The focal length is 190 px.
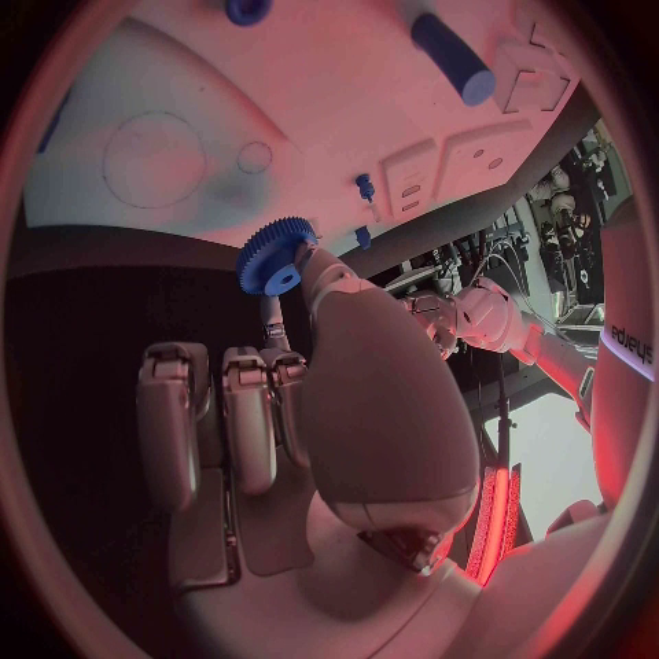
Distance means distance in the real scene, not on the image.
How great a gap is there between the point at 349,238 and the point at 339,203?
97 mm

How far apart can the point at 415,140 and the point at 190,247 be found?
0.222m

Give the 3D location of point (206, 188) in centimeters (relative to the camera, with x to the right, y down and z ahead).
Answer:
(-8.0, -7.6, 9.7)

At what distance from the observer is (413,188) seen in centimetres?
16.9

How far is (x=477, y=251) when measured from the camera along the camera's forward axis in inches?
24.10

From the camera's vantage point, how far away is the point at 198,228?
0.415 feet

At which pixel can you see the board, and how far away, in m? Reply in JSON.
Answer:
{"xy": [288, 124], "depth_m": 0.071}

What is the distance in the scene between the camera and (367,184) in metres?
0.146

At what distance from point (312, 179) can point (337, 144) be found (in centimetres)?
3.3

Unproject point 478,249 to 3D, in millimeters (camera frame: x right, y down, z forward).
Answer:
(671, -279, 611)

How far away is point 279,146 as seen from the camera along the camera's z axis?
9.3cm

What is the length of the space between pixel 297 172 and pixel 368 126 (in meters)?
0.059

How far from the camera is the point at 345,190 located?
0.161 m

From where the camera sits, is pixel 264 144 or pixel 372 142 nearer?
pixel 264 144

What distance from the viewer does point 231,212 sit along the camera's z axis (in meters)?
0.130

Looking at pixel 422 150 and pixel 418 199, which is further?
pixel 418 199

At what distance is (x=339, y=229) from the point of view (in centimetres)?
23.9

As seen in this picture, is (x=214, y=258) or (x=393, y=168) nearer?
(x=393, y=168)
